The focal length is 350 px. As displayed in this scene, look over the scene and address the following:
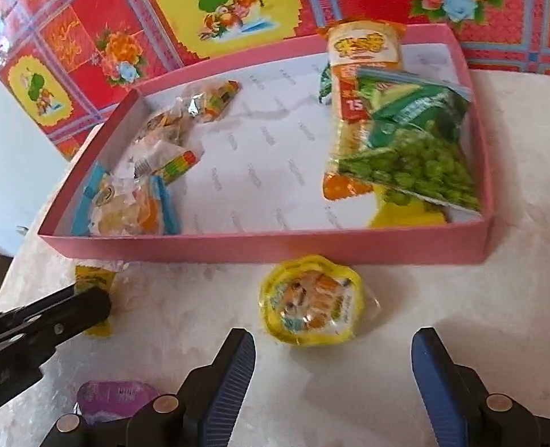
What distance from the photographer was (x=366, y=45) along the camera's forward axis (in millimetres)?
161

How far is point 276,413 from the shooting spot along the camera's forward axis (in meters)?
0.123

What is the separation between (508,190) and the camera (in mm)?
140

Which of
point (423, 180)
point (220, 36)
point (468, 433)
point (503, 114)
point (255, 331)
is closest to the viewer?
point (468, 433)

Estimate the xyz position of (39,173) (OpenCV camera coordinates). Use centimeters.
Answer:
(-47.4, -10.3, 57.9)

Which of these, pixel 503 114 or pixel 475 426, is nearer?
pixel 475 426

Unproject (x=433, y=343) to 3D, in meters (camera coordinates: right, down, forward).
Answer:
(0.047, 0.036, 0.093)

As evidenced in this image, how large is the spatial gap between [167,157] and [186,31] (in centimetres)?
11.8

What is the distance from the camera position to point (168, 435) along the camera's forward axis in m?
0.066

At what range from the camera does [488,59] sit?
7.79 inches

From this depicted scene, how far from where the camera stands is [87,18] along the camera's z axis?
254 millimetres

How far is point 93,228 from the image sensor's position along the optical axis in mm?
191

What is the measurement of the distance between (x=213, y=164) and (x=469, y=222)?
0.165m

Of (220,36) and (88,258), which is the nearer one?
(88,258)

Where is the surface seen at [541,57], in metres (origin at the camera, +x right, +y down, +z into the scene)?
(0.183, -0.125, 0.176)

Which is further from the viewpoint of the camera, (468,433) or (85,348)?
(85,348)

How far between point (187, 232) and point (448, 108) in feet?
0.493

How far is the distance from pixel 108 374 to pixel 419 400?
0.514 feet

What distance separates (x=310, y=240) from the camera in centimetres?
13.5

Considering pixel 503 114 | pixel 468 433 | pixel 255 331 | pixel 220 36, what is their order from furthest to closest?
1. pixel 220 36
2. pixel 503 114
3. pixel 255 331
4. pixel 468 433

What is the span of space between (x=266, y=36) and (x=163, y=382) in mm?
242

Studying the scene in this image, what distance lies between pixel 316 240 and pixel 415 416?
3.01 inches

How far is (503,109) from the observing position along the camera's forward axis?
0.560ft
